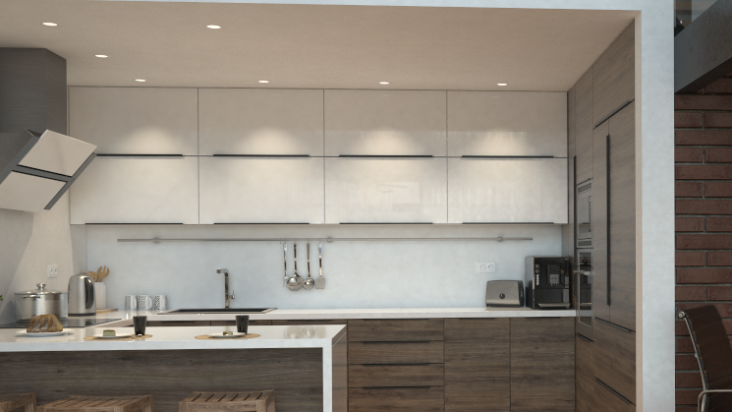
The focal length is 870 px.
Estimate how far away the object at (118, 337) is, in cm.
416.7
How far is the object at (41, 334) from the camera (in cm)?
430.7
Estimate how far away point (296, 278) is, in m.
6.333
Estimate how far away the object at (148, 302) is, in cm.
624.8
